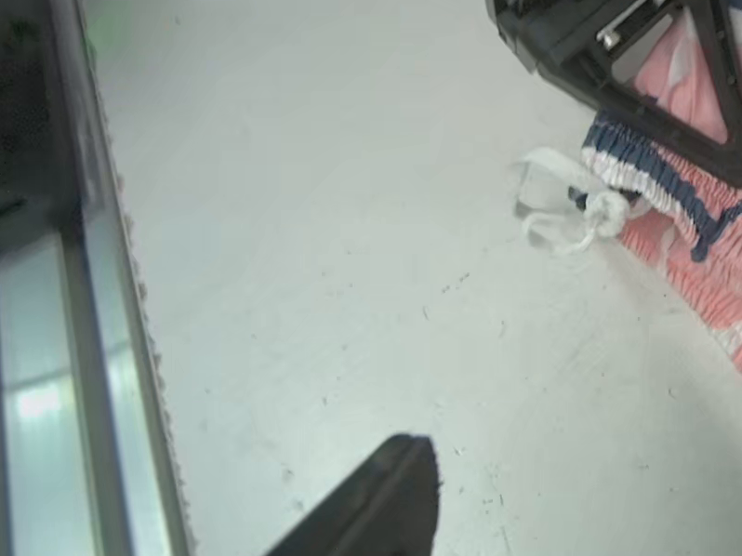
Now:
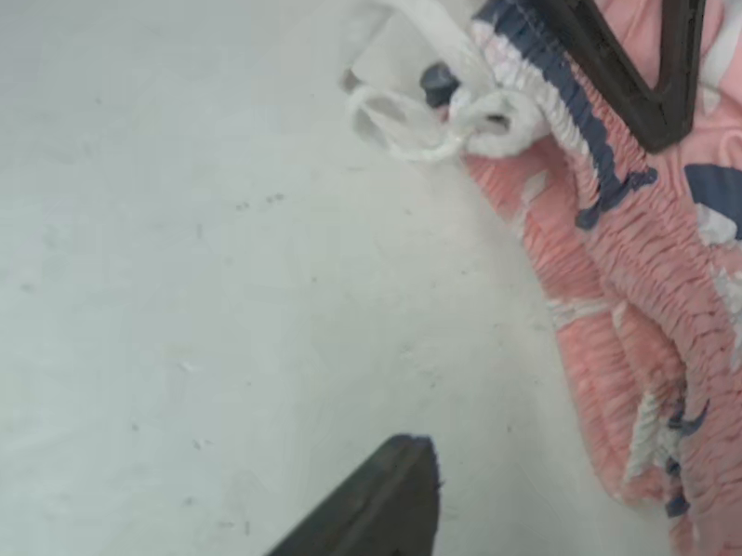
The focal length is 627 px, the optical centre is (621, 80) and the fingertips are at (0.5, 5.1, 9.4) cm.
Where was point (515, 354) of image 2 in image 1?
[688, 359]
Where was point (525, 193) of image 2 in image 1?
[663, 245]
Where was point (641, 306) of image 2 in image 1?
out of view
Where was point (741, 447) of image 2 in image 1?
out of view
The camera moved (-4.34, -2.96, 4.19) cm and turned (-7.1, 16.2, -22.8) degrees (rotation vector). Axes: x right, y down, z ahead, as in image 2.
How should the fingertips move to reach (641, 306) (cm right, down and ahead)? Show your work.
In image 1: out of view, so can't triangulate
Depth by eye ≈ 16.4 cm
Right of the camera ≈ 0.5 cm
Down from the camera ≈ 5.5 cm
Offset = (right, down, depth) - fingertips = (0.5, 5.5, 16.4) - (0.5, 5.1, 9.4) = (0.0, 0.4, 7.0) cm
Would the fingertips close on that exact spot? no
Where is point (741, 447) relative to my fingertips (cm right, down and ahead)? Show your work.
In image 1: out of view, so can't triangulate
Depth by eye ≈ 16.5 cm
Right of the camera ≈ 3.1 cm
Down from the camera ≈ 9.0 cm
Offset = (right, down, depth) - fingertips = (3.1, 9.0, 16.5) - (0.5, 5.1, 9.4) = (2.6, 3.9, 7.1) cm
Would the fingertips close on that exact spot? no
